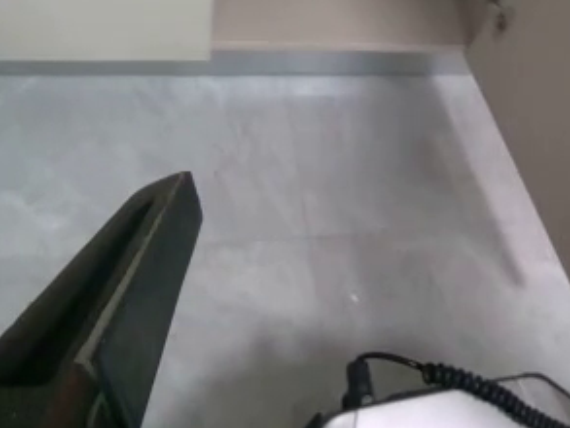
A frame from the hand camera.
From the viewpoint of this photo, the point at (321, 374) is 824 millimeters away.
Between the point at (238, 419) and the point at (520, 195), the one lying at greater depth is the point at (520, 195).
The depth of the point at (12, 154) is 880 millimeters.
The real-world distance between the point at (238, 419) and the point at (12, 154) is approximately 445 millimeters.
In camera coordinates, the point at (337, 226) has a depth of 910 millimeters.
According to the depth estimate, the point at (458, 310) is 883 millimeters from the camera.
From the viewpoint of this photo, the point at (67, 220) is 862 millimeters away.
